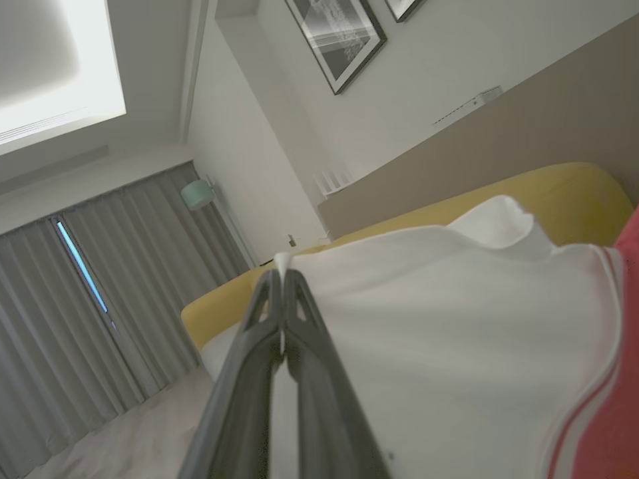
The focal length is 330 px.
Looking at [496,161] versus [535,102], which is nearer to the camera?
[535,102]

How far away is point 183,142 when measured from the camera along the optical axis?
3.434 metres

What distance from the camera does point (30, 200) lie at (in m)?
2.745

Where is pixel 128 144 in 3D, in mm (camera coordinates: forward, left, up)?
(3023, 1883, 945)

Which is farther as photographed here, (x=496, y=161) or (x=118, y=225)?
(x=118, y=225)

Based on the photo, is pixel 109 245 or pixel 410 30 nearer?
pixel 410 30

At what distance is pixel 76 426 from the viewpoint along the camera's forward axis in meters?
2.624

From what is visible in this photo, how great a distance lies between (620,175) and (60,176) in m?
3.860

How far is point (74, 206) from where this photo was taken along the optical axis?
9.692ft

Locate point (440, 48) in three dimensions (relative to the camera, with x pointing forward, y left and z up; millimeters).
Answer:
(1290, -452, 716)

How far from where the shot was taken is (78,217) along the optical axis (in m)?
2.953

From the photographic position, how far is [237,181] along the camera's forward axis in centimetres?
272.9

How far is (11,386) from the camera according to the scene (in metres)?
2.463

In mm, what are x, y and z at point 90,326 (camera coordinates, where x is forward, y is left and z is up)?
(2829, 2204, -836)

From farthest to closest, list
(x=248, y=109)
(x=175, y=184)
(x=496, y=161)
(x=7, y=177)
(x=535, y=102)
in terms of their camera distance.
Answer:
(x=175, y=184)
(x=7, y=177)
(x=248, y=109)
(x=496, y=161)
(x=535, y=102)

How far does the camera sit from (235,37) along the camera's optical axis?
1.917 meters

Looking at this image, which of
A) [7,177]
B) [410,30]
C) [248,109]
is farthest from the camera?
[7,177]

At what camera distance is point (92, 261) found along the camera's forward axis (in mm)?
2938

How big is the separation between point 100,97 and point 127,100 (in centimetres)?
20.1

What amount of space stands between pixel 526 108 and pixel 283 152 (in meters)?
1.271

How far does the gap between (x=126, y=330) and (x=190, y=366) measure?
2.399 ft

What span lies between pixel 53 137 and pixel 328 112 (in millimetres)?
2173

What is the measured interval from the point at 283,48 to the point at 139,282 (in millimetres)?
2520
